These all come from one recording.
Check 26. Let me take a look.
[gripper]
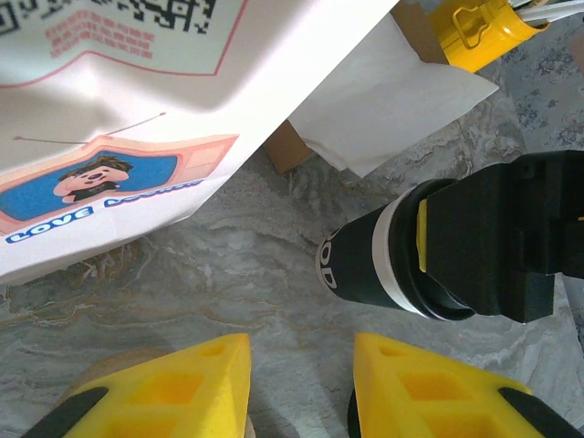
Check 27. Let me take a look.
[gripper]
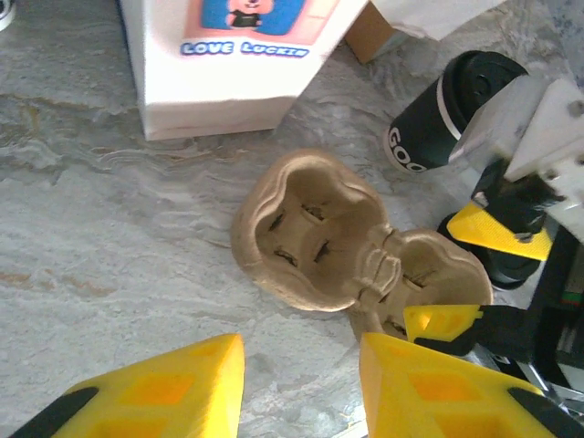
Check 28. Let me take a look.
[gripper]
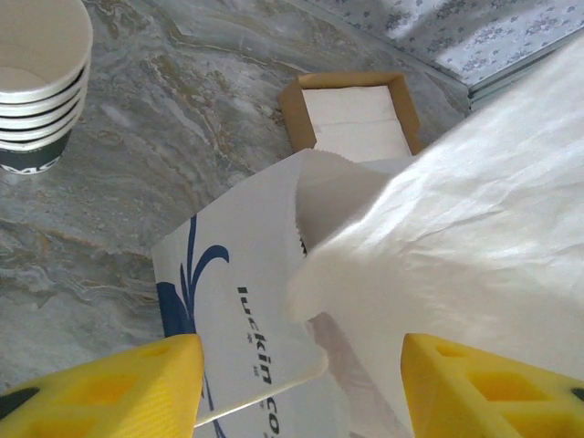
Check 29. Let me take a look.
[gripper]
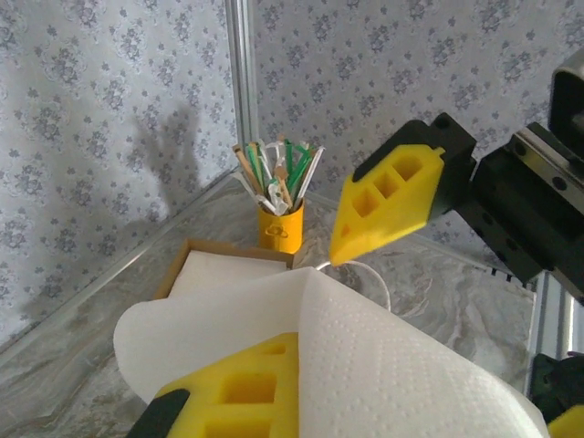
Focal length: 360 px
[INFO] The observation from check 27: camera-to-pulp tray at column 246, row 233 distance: 0.23m
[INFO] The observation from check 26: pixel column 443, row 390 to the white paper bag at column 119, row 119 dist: 0.09m
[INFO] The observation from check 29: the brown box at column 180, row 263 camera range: 0.66m
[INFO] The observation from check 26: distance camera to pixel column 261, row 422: 0.27m
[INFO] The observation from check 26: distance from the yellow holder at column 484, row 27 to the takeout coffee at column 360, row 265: 0.29m
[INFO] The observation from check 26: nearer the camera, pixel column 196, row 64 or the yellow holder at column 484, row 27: Pixel column 196, row 64
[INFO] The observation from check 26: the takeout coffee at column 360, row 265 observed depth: 0.25m
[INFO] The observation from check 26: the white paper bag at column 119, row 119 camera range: 0.08m
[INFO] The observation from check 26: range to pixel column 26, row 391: 0.21m
